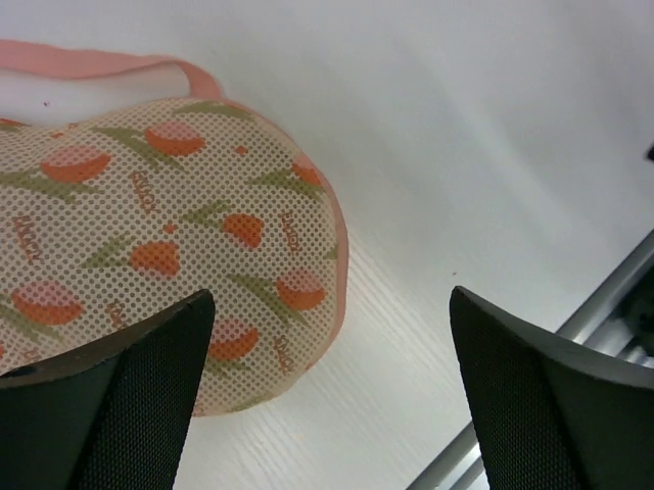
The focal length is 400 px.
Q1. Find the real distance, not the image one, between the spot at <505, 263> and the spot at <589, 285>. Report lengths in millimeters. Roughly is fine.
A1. Measured in 3D, the distance from the spot at <505, 263> to the spot at <589, 285> is 80 millimeters.

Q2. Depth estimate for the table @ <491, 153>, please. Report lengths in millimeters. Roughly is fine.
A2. The distance from the camera to the table @ <491, 153> is 303 millimeters.

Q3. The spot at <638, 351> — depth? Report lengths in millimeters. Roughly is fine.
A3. Relative to the camera, the spot at <638, 351> sits at a depth of 326 millimeters.

